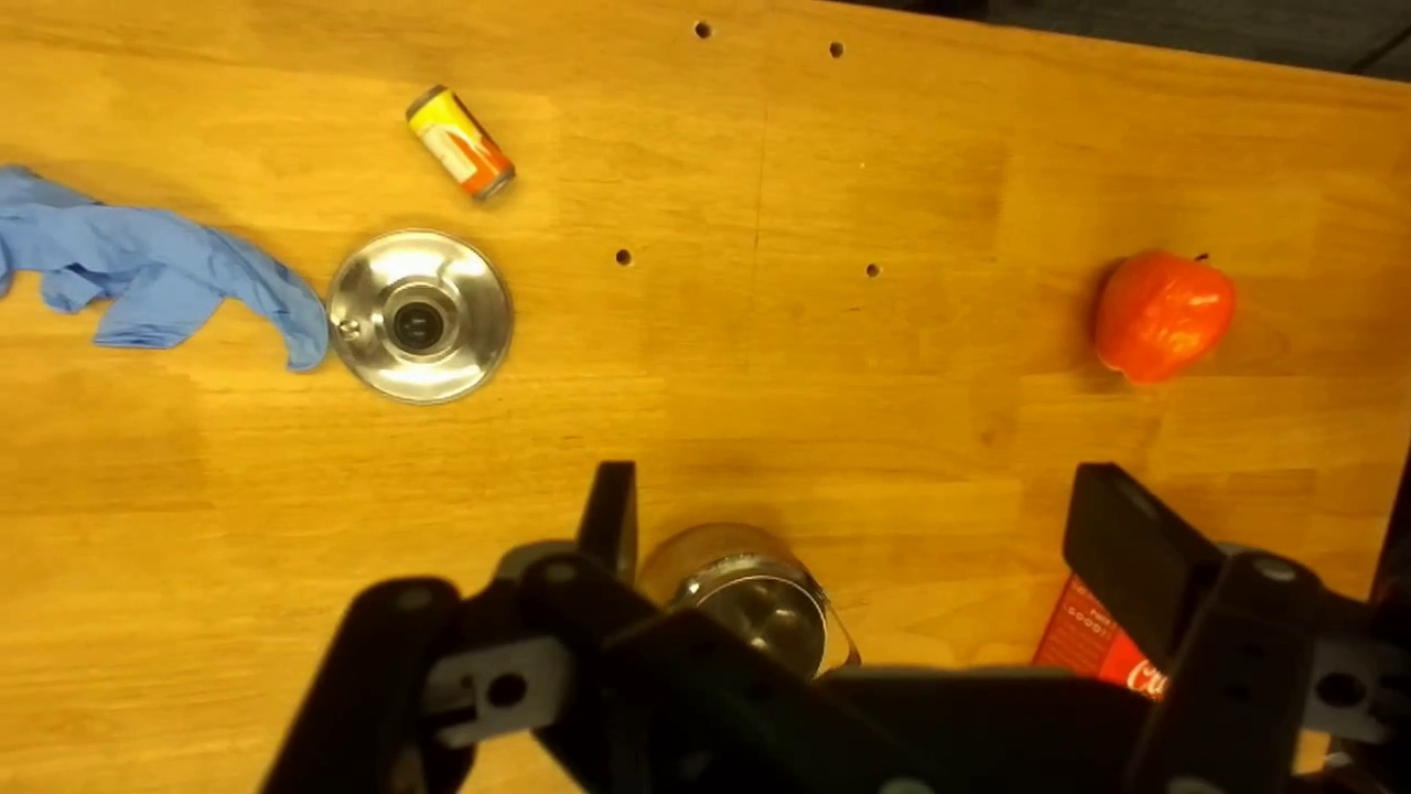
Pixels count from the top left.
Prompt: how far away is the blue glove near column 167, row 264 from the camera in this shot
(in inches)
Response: Approx. 15.7 inches.

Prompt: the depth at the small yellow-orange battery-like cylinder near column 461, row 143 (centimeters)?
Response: Approx. 40.4 centimeters.

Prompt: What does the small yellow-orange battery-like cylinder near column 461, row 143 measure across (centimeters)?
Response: Approx. 2.8 centimeters.

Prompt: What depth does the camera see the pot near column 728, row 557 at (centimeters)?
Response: Approx. 47.5 centimeters.

